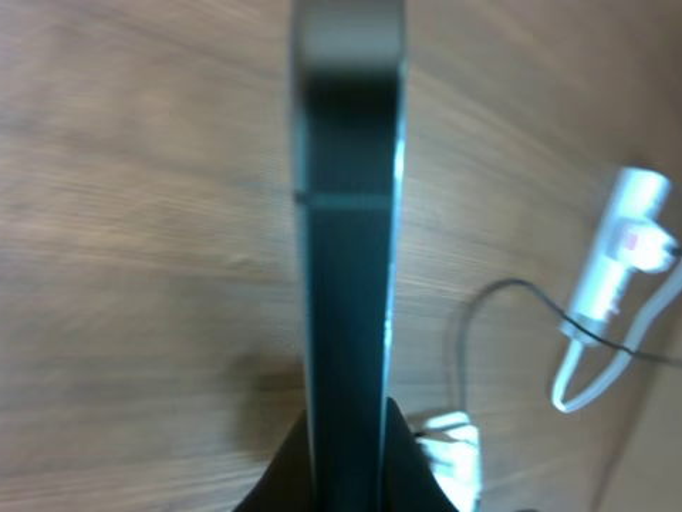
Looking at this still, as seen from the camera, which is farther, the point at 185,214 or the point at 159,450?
the point at 159,450

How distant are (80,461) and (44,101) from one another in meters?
0.190

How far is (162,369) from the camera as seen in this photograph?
266 millimetres

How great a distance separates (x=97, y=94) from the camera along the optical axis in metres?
0.208

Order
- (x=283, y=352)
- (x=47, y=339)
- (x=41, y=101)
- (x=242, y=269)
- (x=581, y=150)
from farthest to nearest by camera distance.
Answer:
(x=581, y=150) → (x=283, y=352) → (x=242, y=269) → (x=47, y=339) → (x=41, y=101)

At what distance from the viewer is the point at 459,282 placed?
1.298 ft

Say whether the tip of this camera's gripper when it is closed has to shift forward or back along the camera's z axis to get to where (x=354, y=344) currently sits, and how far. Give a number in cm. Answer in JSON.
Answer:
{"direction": "back", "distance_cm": 4.3}

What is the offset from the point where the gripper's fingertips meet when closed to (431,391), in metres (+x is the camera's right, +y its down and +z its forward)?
(0.082, 0.091, 0.328)

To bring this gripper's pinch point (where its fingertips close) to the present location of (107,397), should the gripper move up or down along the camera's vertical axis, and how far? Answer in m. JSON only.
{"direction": "down", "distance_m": 0.043}

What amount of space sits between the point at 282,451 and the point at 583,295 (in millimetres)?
539

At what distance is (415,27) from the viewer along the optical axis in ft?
0.951

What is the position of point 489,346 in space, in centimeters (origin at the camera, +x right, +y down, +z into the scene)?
(14.8, 9.0, 45.4)

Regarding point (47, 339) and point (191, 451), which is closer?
point (47, 339)

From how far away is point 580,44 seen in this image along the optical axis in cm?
38.8

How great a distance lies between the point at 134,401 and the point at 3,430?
60 millimetres

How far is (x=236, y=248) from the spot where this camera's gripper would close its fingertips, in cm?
18.8

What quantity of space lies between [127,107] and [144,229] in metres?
0.060

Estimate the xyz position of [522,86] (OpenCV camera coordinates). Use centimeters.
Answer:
(14.4, -13.5, 36.2)

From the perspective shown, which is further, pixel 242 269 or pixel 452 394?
pixel 452 394

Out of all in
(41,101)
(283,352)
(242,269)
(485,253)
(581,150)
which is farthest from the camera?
(581,150)

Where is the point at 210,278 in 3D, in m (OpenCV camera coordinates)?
(-0.074, 0.013, 0.266)

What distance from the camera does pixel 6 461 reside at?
0.235m

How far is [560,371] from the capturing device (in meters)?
0.565

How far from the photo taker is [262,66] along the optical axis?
0.245 m

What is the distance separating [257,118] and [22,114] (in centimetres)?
10.7

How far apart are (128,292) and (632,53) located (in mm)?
490

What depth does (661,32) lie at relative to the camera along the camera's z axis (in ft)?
1.489
